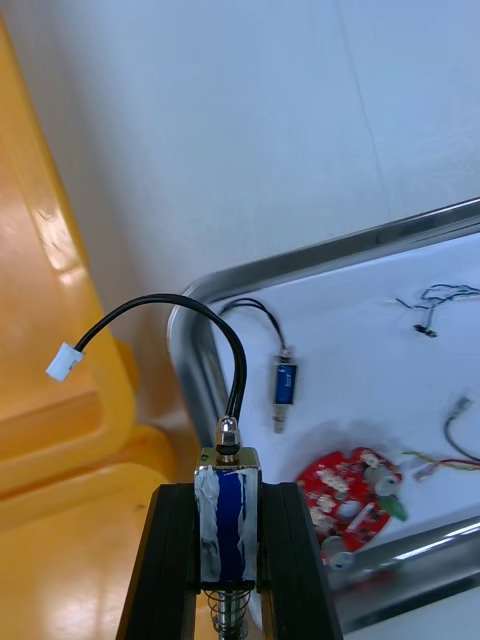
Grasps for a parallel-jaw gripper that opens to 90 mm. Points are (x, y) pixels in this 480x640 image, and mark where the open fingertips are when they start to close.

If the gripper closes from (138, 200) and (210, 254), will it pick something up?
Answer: No

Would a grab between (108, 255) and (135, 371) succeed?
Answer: Yes

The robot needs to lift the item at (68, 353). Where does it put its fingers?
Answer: [[129, 271], [143, 336]]

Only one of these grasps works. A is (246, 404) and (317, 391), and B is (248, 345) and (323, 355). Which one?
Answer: A

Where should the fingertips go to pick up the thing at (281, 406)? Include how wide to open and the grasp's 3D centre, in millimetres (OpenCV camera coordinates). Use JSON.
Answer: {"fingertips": [[255, 398], [305, 397]], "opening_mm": 34, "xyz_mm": [34, 60, 266]}

